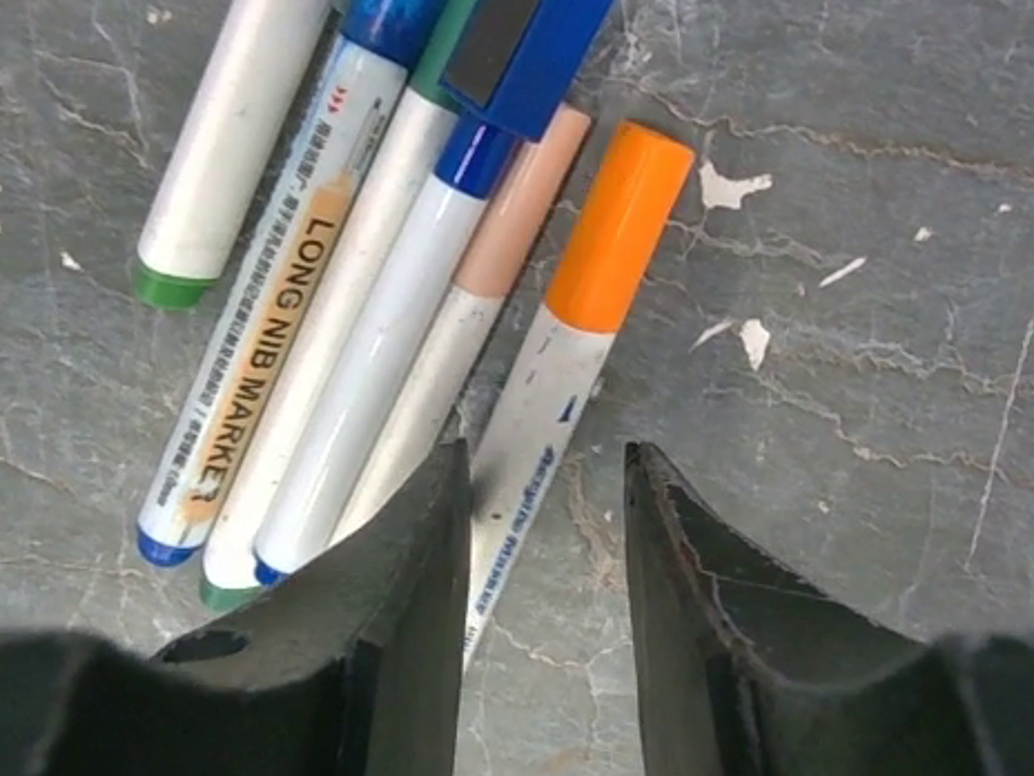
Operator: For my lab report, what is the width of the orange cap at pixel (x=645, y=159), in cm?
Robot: 1.1 cm.
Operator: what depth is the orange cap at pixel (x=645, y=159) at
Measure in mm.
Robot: 137 mm.
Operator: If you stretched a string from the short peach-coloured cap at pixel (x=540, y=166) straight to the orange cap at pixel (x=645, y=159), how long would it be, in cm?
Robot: 1.5 cm.
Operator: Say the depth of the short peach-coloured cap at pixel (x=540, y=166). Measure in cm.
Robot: 13.9 cm.
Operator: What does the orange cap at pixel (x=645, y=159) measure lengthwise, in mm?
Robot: 31 mm.
